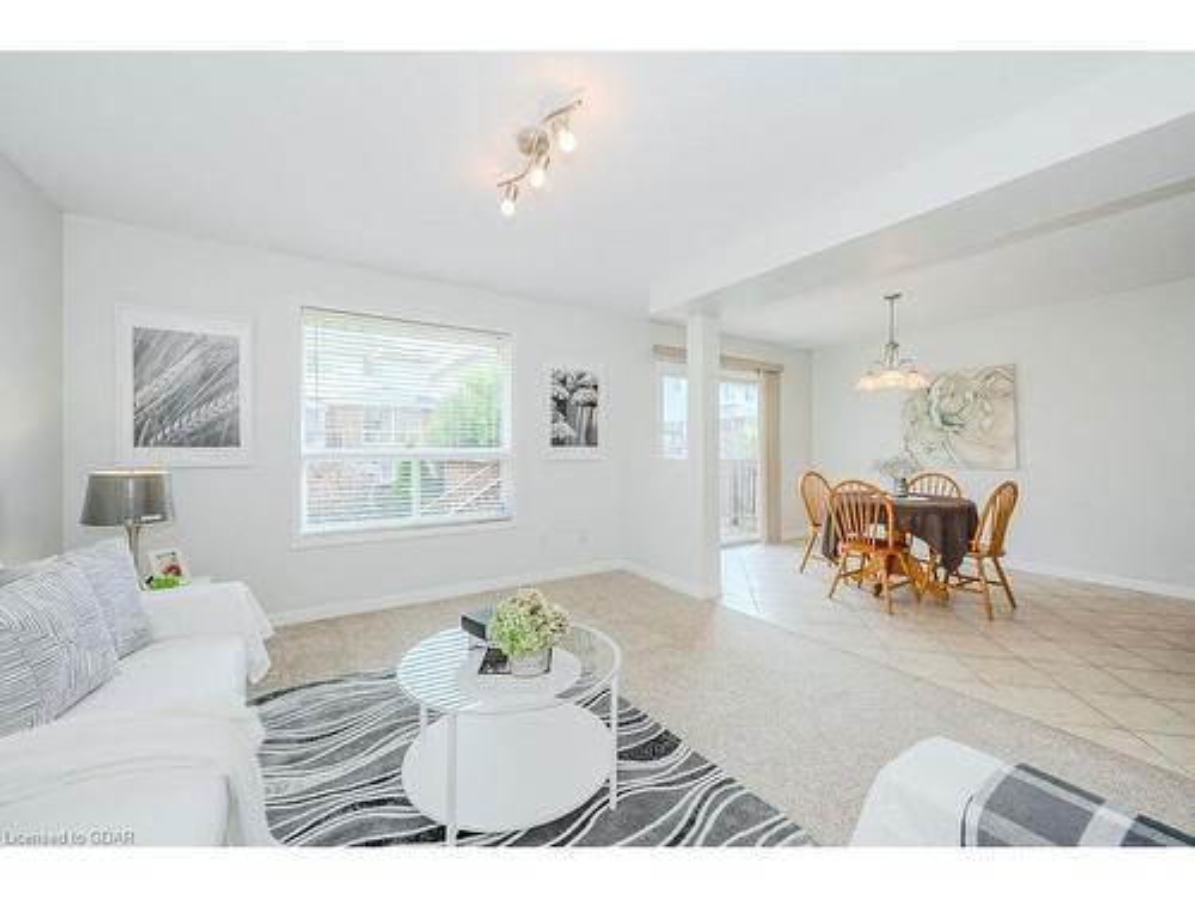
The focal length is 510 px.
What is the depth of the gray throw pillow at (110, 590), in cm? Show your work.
Opposite edges: (92, 544), (146, 645)
Actual size ≈ 37.3 cm
Apparent size = sqrt((146 - 92)^2 + (645 - 544)^2) = 115 px
Depth = focal length * actual size / apparent size = 510 * 37.3 / 115 = 165.4 cm
